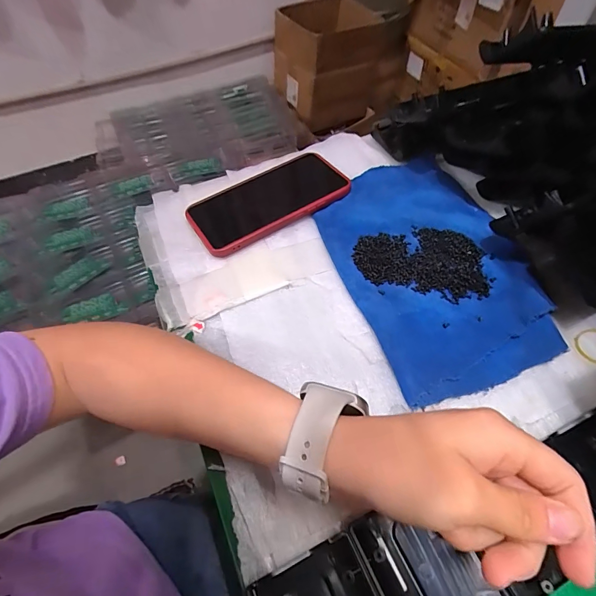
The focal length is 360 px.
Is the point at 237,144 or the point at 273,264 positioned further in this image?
the point at 237,144

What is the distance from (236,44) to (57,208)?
91.2 centimetres

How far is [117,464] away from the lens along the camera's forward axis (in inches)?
39.16

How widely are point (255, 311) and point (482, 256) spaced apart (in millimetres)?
213

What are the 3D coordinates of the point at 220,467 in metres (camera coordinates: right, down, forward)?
(-0.054, 0.118, 0.254)

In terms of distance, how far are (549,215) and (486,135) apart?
0.089m

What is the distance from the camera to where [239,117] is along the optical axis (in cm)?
139.9

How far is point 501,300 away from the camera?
30.7 cm

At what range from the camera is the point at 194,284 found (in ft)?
1.108

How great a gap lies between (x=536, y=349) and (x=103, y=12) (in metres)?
1.609

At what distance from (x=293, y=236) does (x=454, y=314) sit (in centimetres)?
16.6

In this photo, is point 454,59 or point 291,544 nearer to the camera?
point 291,544

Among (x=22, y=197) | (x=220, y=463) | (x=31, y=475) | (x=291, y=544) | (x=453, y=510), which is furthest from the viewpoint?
(x=31, y=475)

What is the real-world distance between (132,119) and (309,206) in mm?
1289

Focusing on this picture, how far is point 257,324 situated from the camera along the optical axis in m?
0.313

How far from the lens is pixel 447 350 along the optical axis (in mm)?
288

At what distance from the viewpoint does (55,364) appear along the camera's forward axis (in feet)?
0.838

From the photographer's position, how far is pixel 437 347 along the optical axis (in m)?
0.289

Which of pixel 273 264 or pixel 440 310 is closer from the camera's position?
pixel 440 310

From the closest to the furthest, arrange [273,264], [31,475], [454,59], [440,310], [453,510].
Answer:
[453,510]
[440,310]
[273,264]
[31,475]
[454,59]

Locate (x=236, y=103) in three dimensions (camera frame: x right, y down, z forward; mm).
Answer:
(-242, -769, 1437)

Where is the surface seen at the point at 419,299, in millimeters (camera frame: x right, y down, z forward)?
(106, 1, 316)

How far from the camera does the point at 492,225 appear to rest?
312 mm
